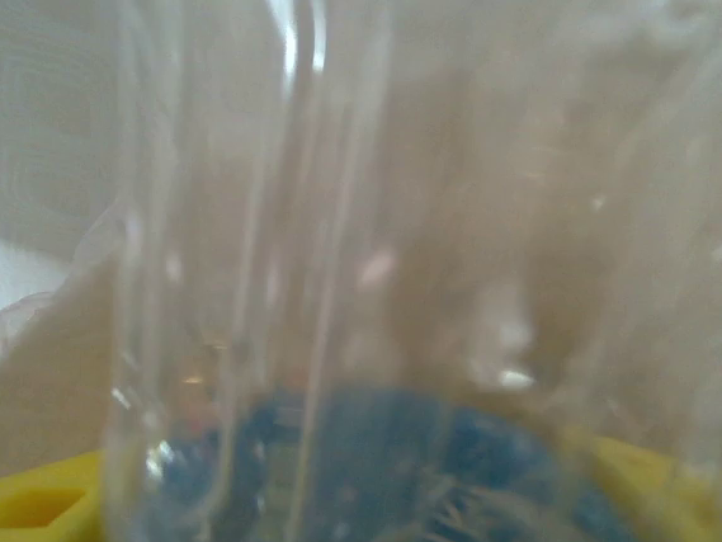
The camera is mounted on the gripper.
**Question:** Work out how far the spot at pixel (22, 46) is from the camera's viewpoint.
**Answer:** 18.0 cm

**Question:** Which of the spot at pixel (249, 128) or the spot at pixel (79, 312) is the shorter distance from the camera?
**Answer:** the spot at pixel (79, 312)

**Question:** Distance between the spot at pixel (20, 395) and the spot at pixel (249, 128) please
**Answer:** 8.6 cm

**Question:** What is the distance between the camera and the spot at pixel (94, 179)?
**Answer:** 22.8 cm

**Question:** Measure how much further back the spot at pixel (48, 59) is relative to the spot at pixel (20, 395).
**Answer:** 7.4 cm

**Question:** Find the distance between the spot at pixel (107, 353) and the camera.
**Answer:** 12.2 cm

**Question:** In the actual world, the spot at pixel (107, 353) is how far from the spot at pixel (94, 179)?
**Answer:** 13.6 cm

